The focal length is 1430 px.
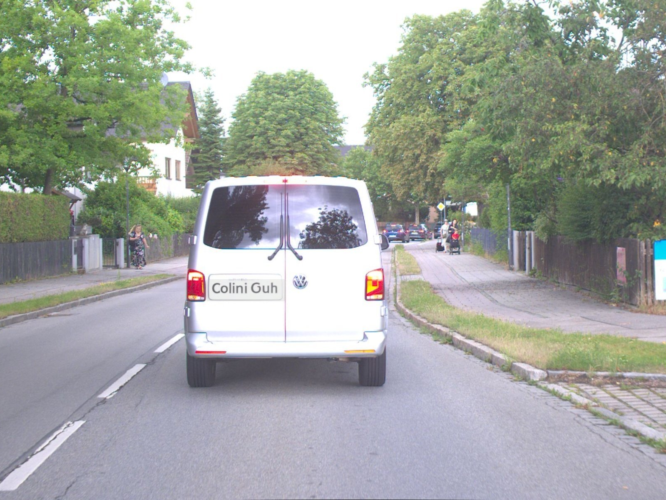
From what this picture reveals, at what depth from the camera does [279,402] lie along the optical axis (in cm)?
1254

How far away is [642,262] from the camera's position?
21.5 metres

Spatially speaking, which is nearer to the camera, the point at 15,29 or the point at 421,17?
the point at 15,29

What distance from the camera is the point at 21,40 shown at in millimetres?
41926

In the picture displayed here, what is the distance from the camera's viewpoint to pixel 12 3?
142 feet

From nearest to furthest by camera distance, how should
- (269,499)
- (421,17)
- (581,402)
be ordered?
(269,499) < (581,402) < (421,17)

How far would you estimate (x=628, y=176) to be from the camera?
2052 centimetres

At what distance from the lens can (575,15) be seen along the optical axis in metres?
23.5

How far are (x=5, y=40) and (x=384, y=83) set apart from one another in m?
34.5

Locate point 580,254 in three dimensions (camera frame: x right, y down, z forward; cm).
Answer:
(505, 10, 2907)

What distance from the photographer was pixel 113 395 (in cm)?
1320

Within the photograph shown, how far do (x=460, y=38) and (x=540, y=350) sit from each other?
5865 centimetres

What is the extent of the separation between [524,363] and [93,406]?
458 cm

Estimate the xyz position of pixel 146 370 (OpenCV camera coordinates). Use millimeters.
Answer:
(-2026, 1295, 15502)

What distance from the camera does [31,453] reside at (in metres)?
10.0

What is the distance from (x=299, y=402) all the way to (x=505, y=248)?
38.8 meters

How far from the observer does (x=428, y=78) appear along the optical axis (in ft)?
241

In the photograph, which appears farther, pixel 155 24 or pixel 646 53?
pixel 155 24

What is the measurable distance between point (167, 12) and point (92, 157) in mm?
4707

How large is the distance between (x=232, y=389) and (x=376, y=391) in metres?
1.51

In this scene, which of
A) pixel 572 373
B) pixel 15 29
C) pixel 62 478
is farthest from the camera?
pixel 15 29

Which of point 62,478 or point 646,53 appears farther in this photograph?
point 646,53

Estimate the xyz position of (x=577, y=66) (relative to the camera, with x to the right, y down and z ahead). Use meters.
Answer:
(4.11, -3.06, 23.94)
